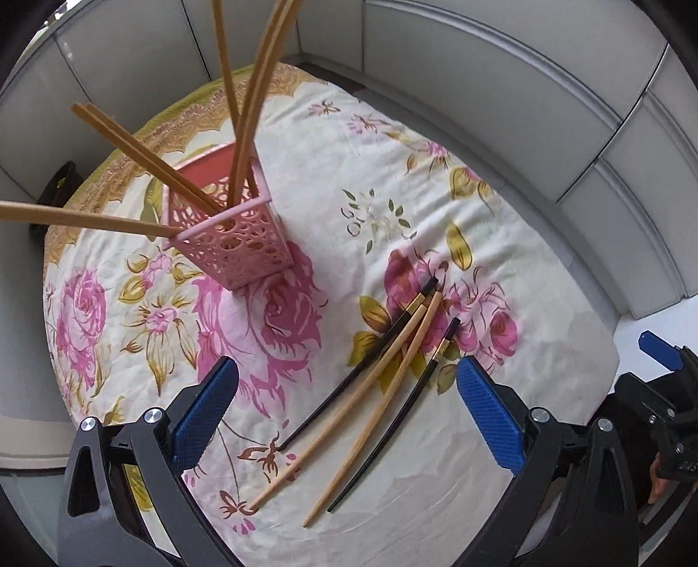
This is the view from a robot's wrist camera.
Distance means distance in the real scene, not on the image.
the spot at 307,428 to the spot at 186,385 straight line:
0.119m
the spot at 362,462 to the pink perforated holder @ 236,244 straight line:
0.194m
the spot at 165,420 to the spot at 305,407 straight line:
0.151m
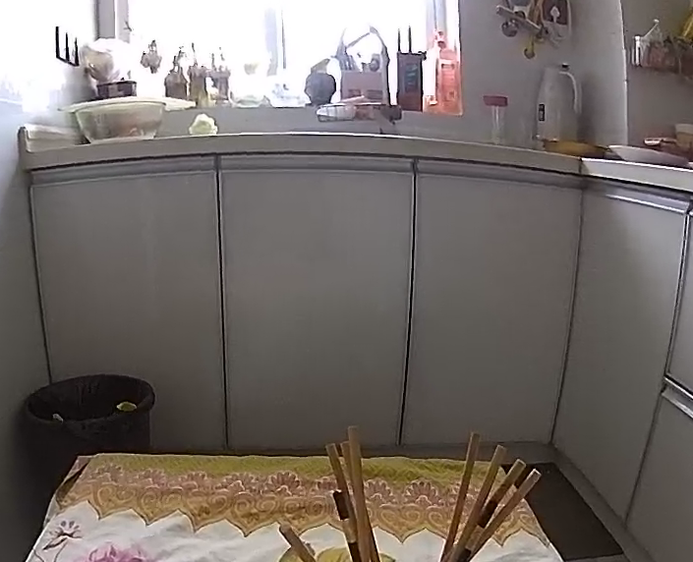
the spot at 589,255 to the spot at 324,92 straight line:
0.894m
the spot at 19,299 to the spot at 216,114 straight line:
0.879m
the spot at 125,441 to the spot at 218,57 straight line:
1.230m
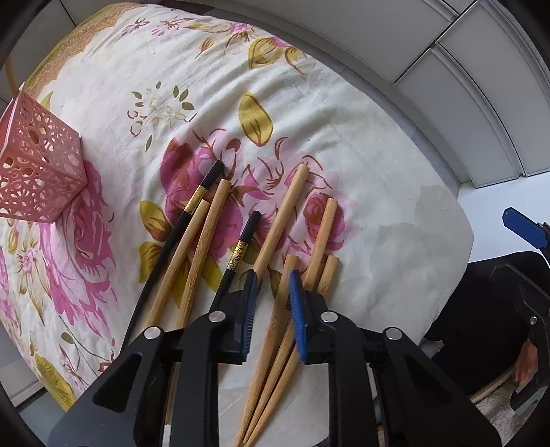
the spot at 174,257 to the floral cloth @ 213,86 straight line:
0.137m
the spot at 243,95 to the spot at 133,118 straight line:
0.098m
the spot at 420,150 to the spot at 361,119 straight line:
0.556m
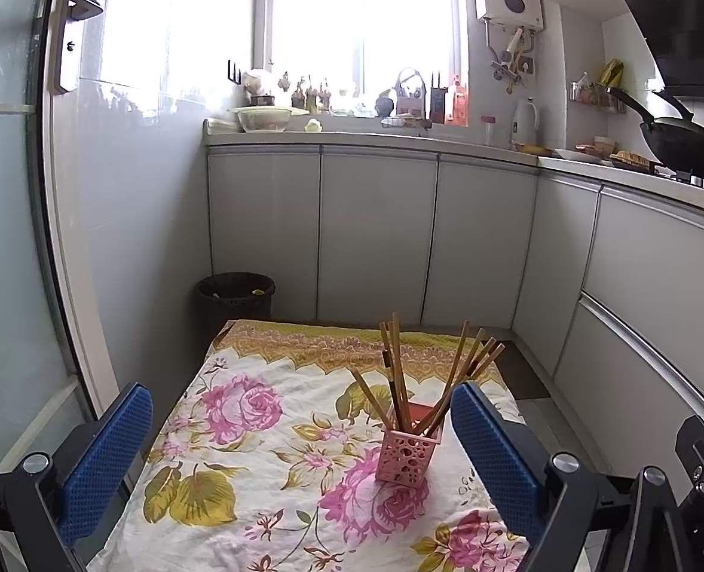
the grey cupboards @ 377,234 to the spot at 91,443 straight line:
1.248m
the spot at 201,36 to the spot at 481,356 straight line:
1.238m
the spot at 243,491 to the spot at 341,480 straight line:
0.137m
